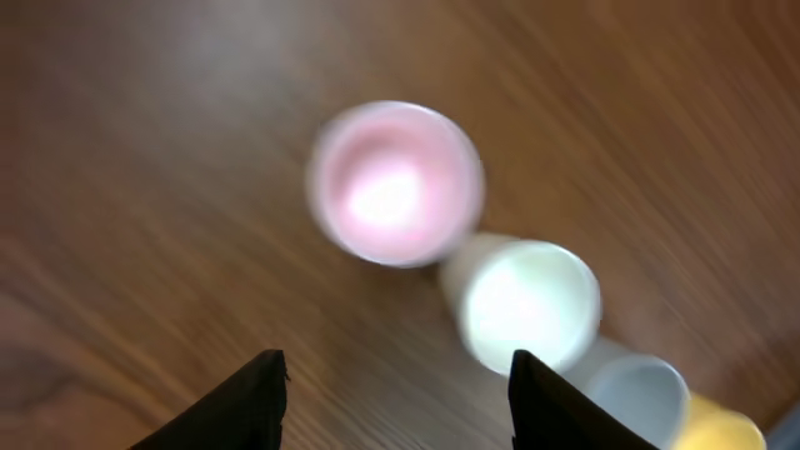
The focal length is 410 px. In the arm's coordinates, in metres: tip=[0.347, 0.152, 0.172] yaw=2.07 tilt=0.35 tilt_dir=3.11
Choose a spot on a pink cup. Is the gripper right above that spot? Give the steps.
Pink cup: at (396, 183)
Where the gripper would land: (349, 234)
Gap right in the picture ≈ 0.032 m
Gap up in the picture ≈ 0.034 m
Picture right, in the arm's axes = (cos(yaw), sin(yaw)) = (cos(2.07), sin(2.07)) = (-0.479, 0.878)
Picture up, in the arm's axes = (-sin(yaw), cos(yaw)) = (-0.878, -0.479)
Move = gap right × picture right + gap up × picture up = 0.032 × (-0.479, 0.878) + 0.034 × (-0.878, -0.479) = (-0.045, 0.012) m
Goal = tip + move = (0.347, 0.152) + (-0.045, 0.012) = (0.302, 0.164) m
Distance to move = √((-0.045)² + 0.012²) = 0.047 m
Lined up (within 0.02 m)? 0.047 ≥ 0.02, so no
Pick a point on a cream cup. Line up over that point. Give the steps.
Cream cup: at (531, 304)
Where the gripper would land: (349, 234)
Gap right in the picture ≈ 0.097 m
Gap up in the picture ≈ -0.030 m
Picture right, in the arm's axes = (cos(yaw), sin(yaw)) = (cos(2.07), sin(2.07)) = (-0.479, 0.878)
Picture up, in the arm's axes = (-sin(yaw), cos(yaw)) = (-0.878, -0.479)
Move = gap right × picture right + gap up × picture up = 0.097 × (-0.479, 0.878) + (-0.030) × (-0.878, -0.479) = (-0.020, 0.100) m
Goal = tip + move = (0.347, 0.152) + (-0.020, 0.100) = (0.327, 0.252) m
Distance to move = √((-0.020)² + 0.100²) = 0.102 m
Lined up to begin with (within 0.02 m)? 0.102 ≥ 0.02, so no
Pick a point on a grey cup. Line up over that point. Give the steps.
Grey cup: at (638, 388)
Where the gripper would land: (349, 234)
Gap right in the picture ≈ 0.191 m
Gap up in the picture ≈ -0.101 m
Picture right, in the arm's axes = (cos(yaw), sin(yaw)) = (cos(2.07), sin(2.07)) = (-0.479, 0.878)
Picture up, in the arm's axes = (-sin(yaw), cos(yaw)) = (-0.878, -0.479)
Move = gap right × picture right + gap up × picture up = 0.191 × (-0.479, 0.878) + (-0.101) × (-0.878, -0.479) = (-0.003, 0.216) m
Goal = tip + move = (0.347, 0.152) + (-0.003, 0.216) = (0.344, 0.368) m
Distance to move = √((-0.003)² + 0.216²) = 0.216 m
Lined up to begin with (within 0.02 m)? 0.216 ≥ 0.02, so no
